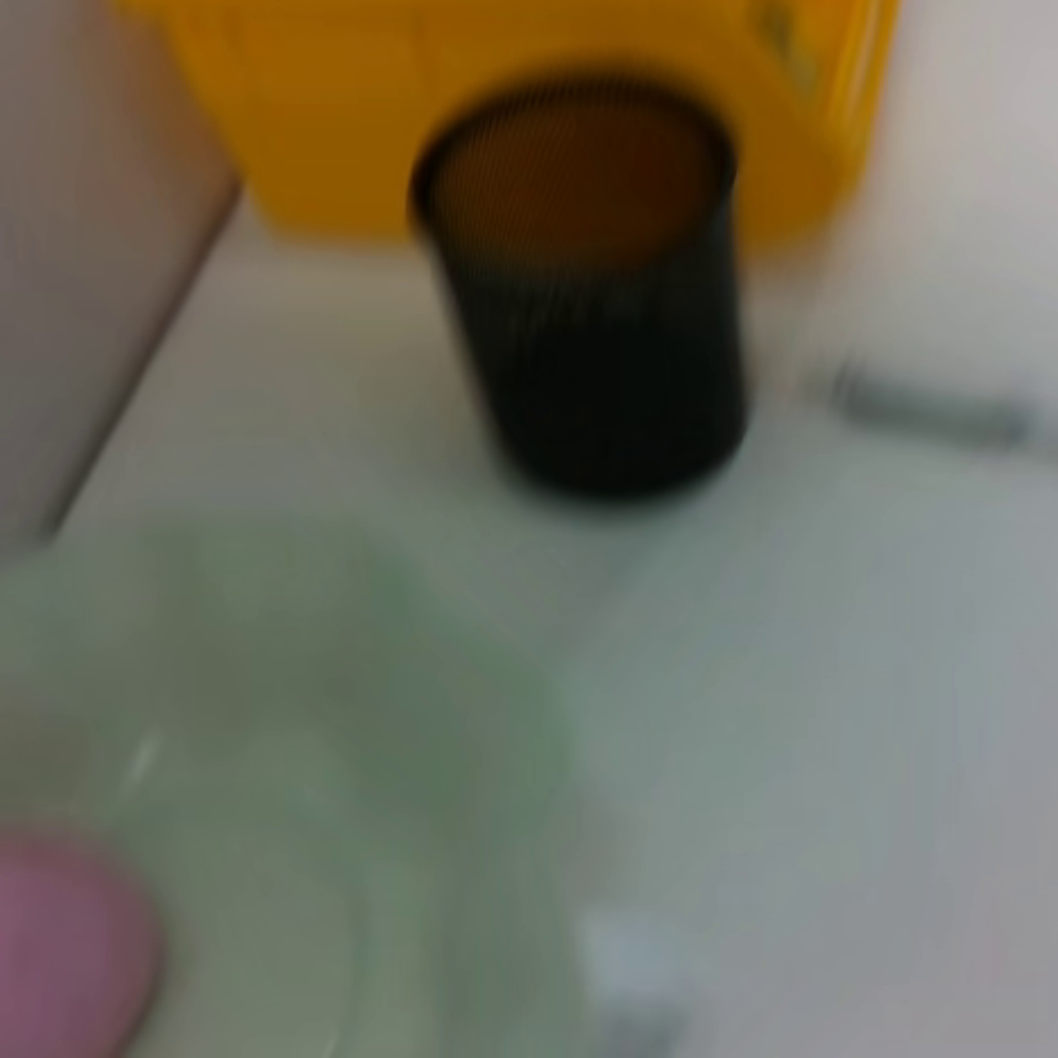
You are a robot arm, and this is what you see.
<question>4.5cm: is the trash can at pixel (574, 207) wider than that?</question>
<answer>Yes</answer>
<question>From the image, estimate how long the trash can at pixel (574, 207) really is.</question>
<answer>It's about 11.3cm long.</answer>
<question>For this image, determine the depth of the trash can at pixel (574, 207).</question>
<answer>Around 39.1cm.</answer>
